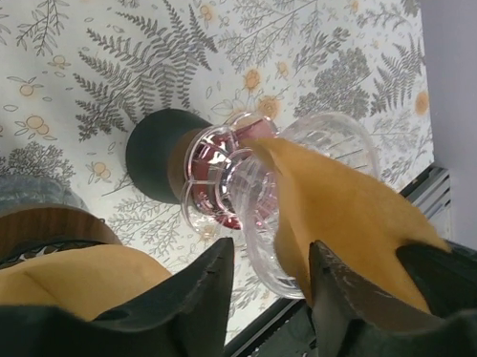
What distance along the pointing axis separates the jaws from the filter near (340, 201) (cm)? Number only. 1.3
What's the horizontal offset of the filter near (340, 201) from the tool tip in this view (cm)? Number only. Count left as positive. -2.8
